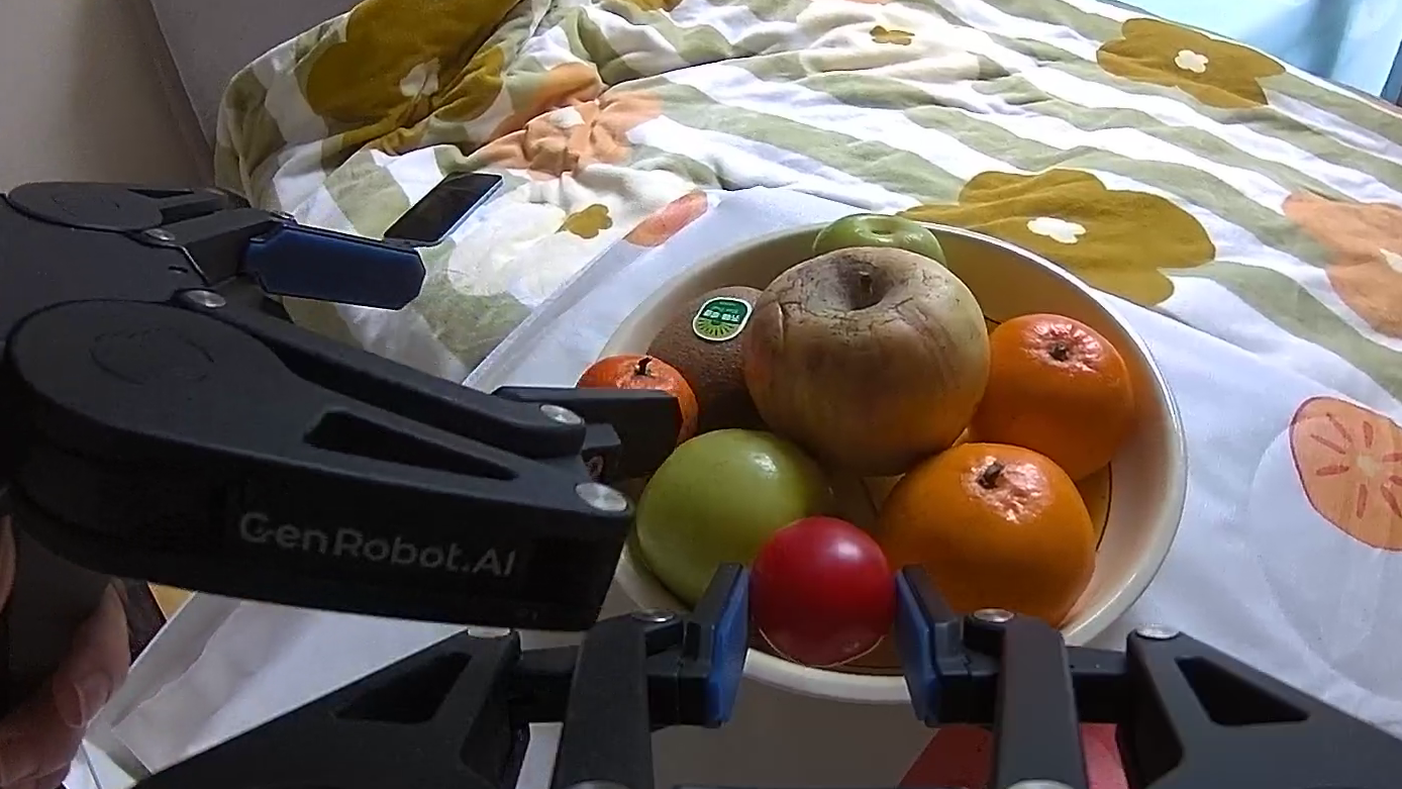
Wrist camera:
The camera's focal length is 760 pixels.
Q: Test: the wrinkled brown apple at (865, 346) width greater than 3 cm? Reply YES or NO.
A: YES.
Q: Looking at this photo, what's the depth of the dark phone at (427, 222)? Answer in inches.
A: Approx. 27.9 in.
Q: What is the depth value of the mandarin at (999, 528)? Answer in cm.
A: Approx. 18.5 cm.
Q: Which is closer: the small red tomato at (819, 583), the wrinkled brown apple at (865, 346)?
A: The small red tomato.
